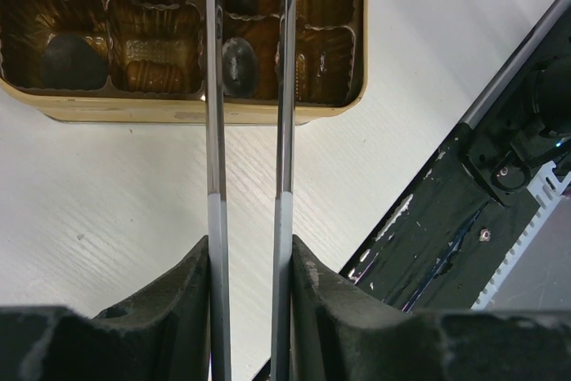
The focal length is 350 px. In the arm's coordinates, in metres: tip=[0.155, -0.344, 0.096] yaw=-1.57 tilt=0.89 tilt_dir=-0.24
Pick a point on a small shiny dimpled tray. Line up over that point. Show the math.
Small shiny dimpled tray: pixel (97, 61)
Spot straight below the gripper: (216, 223)
Offset right in the picture ≈ -0.065 m
Offset up in the picture ≈ 0.087 m
Picture right, in the arm's axes = (cos(yaw), sin(yaw)) = (cos(-1.57), sin(-1.57)) = (0.001, -1.000)
Picture up, in the arm's axes = (-sin(yaw), cos(yaw)) = (1.000, 0.001)
Move = offset right × picture right + offset up × picture up = -0.065 × (0.001, -1.000) + 0.087 × (1.000, 0.001) = (0.087, 0.065) m
New position = tip + move = (0.155, -0.344) + (0.087, 0.065) = (0.242, -0.279) m
Length of the move = √(0.087² + 0.065²) = 0.109 m
Lined up before moving (within 0.02 m)? 0.109 ≥ 0.02, so no
